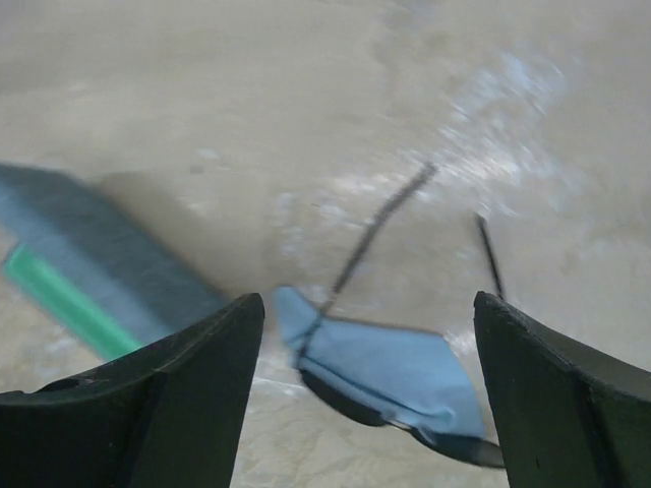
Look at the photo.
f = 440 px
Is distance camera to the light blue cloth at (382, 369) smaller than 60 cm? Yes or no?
Yes

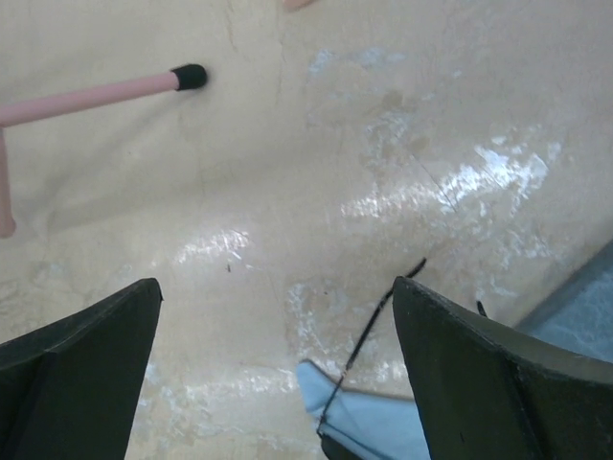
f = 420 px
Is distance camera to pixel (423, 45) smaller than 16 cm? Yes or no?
No

